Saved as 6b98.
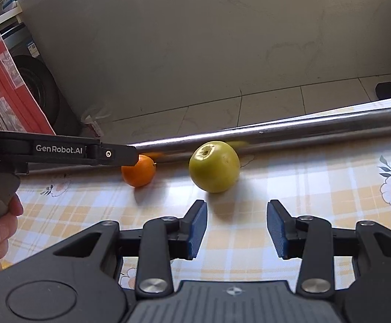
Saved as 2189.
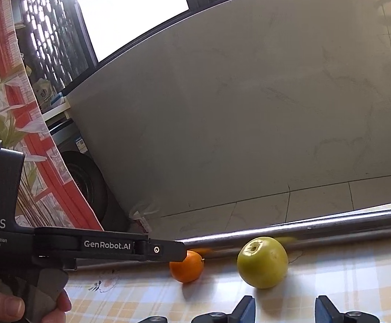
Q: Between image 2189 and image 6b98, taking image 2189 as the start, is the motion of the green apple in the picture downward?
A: no
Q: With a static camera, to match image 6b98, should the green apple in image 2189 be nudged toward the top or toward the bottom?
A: toward the top
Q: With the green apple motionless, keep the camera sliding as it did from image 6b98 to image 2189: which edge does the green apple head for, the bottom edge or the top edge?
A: the bottom edge
